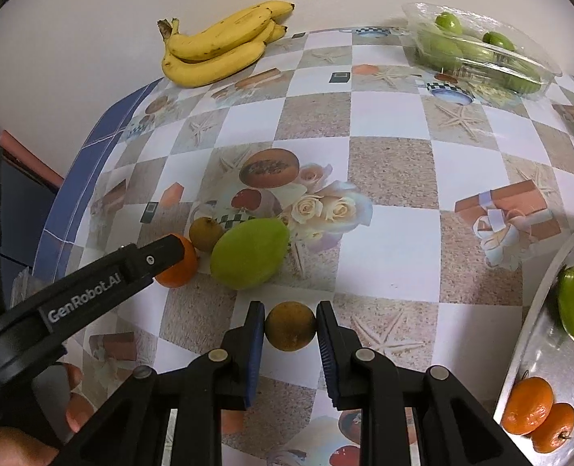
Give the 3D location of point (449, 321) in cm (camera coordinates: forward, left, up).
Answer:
(11.8, -9.7, -5.2)

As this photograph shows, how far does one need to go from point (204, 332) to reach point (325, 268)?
0.099 m

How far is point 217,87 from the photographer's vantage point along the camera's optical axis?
293mm

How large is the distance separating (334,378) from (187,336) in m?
0.136

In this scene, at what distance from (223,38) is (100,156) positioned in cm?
31.1

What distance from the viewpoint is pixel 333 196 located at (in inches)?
6.84

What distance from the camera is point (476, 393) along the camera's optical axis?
0.094m

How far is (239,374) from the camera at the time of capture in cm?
7.1

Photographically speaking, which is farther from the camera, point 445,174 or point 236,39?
point 236,39

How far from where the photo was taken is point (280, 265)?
0.167m

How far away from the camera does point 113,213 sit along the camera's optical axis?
0.261 meters

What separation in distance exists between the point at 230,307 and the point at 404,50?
34.3 centimetres

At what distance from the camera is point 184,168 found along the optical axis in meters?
0.238

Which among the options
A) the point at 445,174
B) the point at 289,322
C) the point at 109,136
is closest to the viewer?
the point at 289,322

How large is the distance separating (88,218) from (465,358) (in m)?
0.452

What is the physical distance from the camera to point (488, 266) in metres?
0.121

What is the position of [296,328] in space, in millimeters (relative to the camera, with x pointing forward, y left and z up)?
(110, -4, -44)

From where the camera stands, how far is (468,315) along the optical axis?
11.5 cm

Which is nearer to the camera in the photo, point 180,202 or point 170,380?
point 170,380

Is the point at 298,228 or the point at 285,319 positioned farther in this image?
the point at 298,228

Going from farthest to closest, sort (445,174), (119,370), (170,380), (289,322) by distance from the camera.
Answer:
(119,370) → (445,174) → (289,322) → (170,380)

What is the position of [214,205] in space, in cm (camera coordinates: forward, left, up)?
(20.6, 6.1, 2.4)

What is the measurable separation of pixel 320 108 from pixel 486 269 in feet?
0.629
